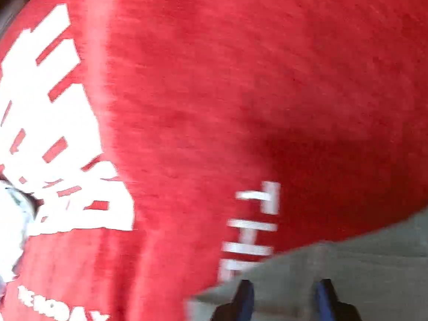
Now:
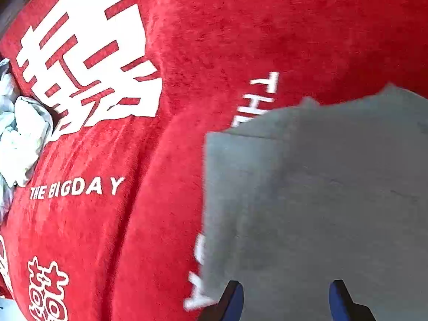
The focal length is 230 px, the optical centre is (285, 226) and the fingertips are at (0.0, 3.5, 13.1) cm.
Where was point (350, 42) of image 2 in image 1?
[380, 139]
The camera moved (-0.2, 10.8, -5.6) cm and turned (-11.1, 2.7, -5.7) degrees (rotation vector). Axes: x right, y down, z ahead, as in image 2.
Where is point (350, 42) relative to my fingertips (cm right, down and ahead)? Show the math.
Same point in image 1: (380, 139)
Lens distortion: too large to triangulate
Estimated depth ≈ 15.6 cm
Right of the camera ≈ 6.1 cm
Down from the camera ≈ -17.0 cm
From the fingertips = (right, down, depth) − fingertips = (6.1, -17.0, 15.6) − (0.0, 3.5, 13.1) = (6.1, -20.5, 2.5) cm
Between the fingers? no
